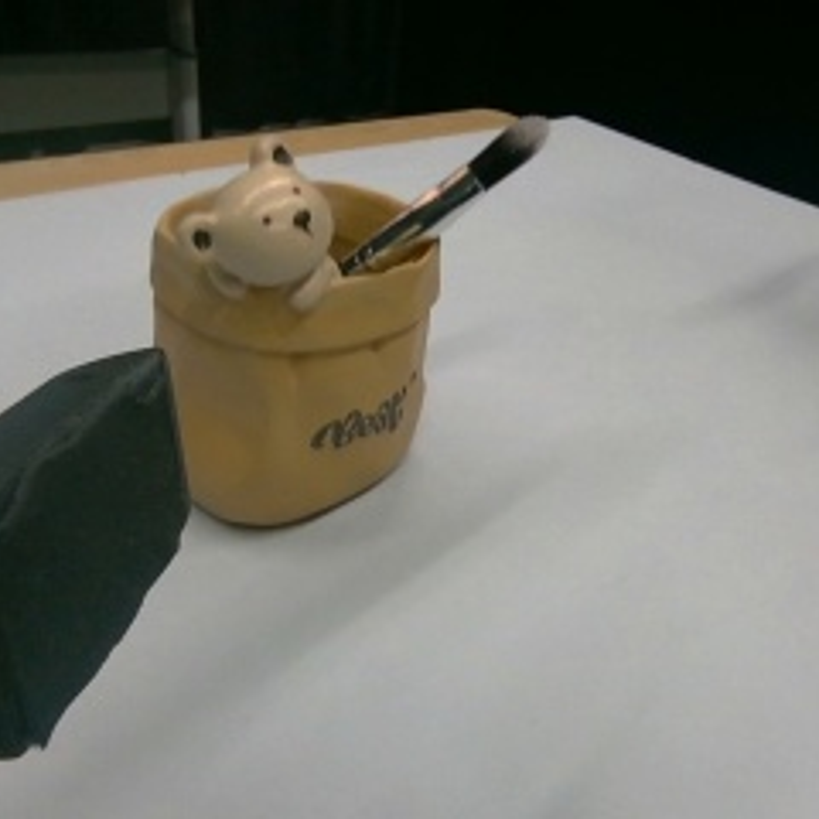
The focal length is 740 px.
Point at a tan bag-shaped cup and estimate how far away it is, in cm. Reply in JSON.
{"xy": [295, 383], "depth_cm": 19.0}
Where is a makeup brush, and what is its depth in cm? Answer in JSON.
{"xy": [435, 209], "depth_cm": 20.8}
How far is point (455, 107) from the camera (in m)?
1.481
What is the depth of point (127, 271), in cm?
32.5
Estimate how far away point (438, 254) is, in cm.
20.9
